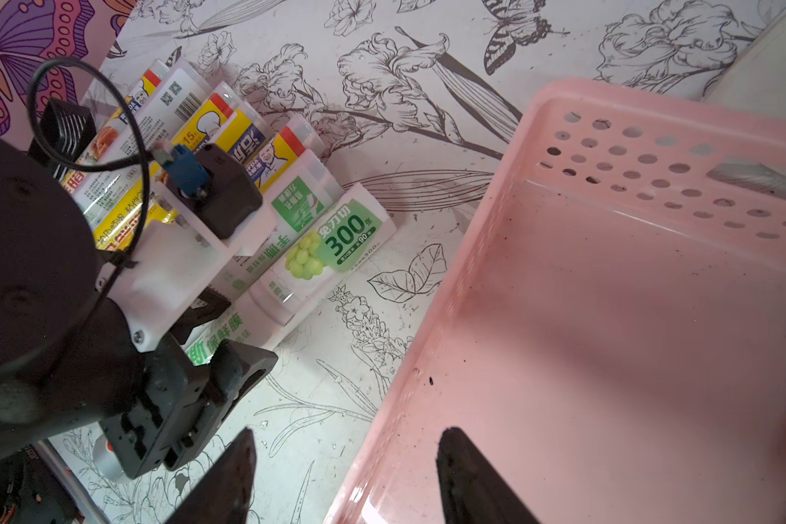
Relative to the basket near (632,158), the gripper is on the left.
To avoid the yellow roll near (244,129), the gripper should sidestep right.
Looking at the gripper, you'd find the grape-printed roll near (325,249) off to the left in this shot.
Which way the basket near (632,158) moves to reach the white roll near (183,101), left or right in the image: left.
Pushing the yellow roll near (244,129) to the basket near (632,158) moves it, in depth from the camera, closer
the basket near (632,158) is the destination; in depth from the camera, the white roll near (183,101) goes closer
The answer for where the yellow roll near (244,129) is vertically in the image relative to the grape-printed roll near (325,249) is up.
